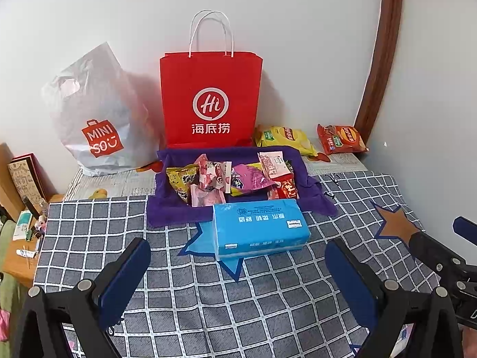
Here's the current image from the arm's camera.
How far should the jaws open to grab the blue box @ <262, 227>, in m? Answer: Probably around 0.092 meters.
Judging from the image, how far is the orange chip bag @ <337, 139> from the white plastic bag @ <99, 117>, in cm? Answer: My estimate is 69.4 centimeters.
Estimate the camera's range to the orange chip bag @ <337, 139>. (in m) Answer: It's about 0.647 meters away.
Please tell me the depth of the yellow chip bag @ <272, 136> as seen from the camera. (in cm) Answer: It's 59.5 centimeters away.
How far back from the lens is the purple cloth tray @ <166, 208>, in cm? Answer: 36.5 centimeters.
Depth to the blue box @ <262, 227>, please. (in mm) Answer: Roughly 329 millimeters.
